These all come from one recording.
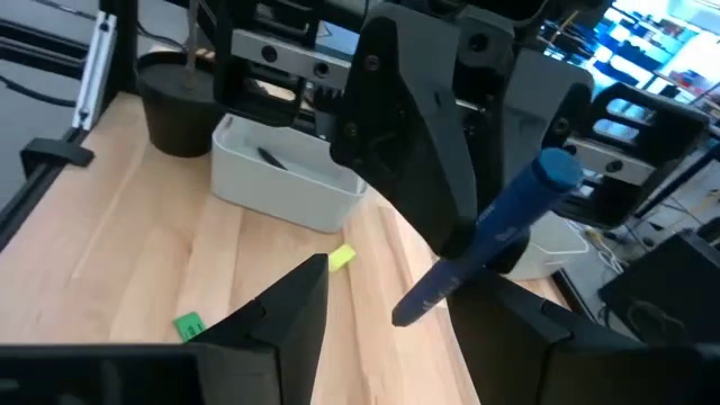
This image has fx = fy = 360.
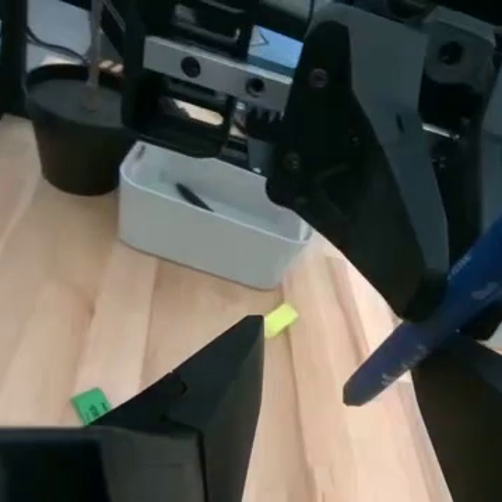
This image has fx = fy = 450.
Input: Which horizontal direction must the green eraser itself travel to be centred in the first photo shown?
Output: right
